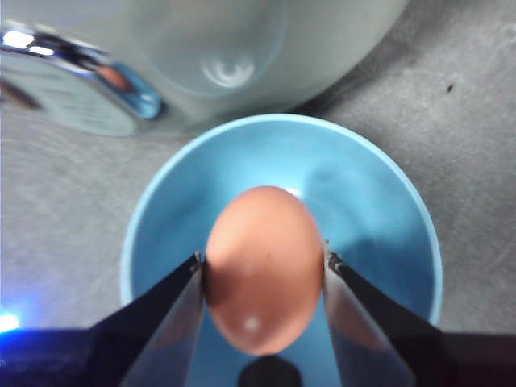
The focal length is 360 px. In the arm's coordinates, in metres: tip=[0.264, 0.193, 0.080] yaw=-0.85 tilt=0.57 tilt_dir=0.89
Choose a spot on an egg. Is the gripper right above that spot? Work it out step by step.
Egg: at (263, 270)
Going straight down, the gripper lands at: (267, 279)
Error right in the image ≈ 0.000 m
Error up in the image ≈ 0.003 m
Image right, in the arm's axes = (cos(yaw), sin(yaw)) = (cos(-0.85), sin(-0.85)) = (0.660, -0.751)
Image up, in the arm's axes = (-sin(yaw), cos(yaw)) = (0.751, 0.660)
Move = error right × image right + error up × image up = 0.000 × (0.660, -0.751) + 0.003 × (0.751, 0.660) = (0.002, 0.002) m
Target = tip + move = (0.264, 0.193) + (0.002, 0.002) = (0.266, 0.195) m
Length of the move = √(0.002² + 0.002²) = 0.003 m
Lined up (within 0.02 m)? 0.003 < 0.02, so yes
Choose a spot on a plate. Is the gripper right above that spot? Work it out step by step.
Plate: at (380, 210)
Going straight down, the gripper lands at: (267, 279)
Error right in the image ≈ 0.045 m
Error up in the image ≈ 0.028 m
Image right, in the arm's axes = (cos(yaw), sin(yaw)) = (cos(-0.85), sin(-0.85)) = (0.660, -0.751)
Image up, in the arm's axes = (-sin(yaw), cos(yaw)) = (0.751, 0.660)
Move = error right × image right + error up × image up = 0.045 × (0.660, -0.751) + 0.028 × (0.751, 0.660) = (0.051, -0.015) m
Target = tip + move = (0.264, 0.193) + (0.051, -0.015) = (0.315, 0.178) m
Length of the move = √(0.051² + (-0.015)²) = 0.053 m
Lined up (within 0.02 m)? 0.053 ≥ 0.02, so no
